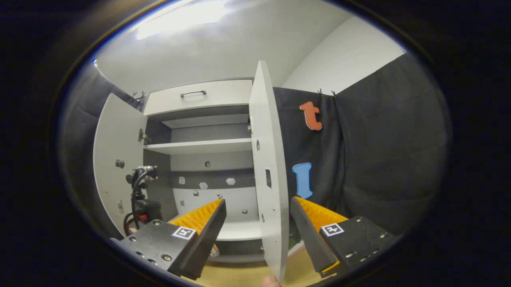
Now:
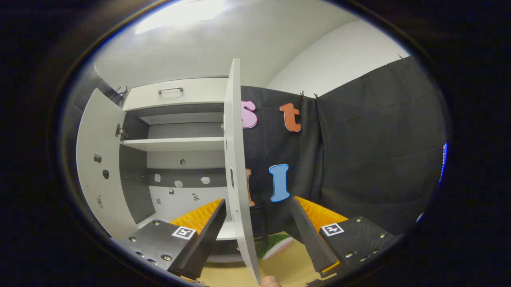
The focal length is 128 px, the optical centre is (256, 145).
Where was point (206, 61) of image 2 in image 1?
[220, 64]
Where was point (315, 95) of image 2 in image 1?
[333, 93]
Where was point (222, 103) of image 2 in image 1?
[246, 105]
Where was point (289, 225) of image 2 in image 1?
hidden
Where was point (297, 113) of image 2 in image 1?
[317, 111]
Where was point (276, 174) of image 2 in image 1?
[300, 173]
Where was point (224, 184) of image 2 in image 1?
[251, 184]
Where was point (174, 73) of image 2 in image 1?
[189, 78]
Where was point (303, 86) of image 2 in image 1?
[320, 84]
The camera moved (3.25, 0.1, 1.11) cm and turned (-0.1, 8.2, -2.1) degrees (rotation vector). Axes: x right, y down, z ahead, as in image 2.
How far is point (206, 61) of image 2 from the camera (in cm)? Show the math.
In image 1: (220, 64)
Lens distortion: too large to triangulate
Depth ~ 129.2 cm
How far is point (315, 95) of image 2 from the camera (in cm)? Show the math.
In image 1: (333, 93)
Lens distortion: too large to triangulate
Depth ~ 109.0 cm
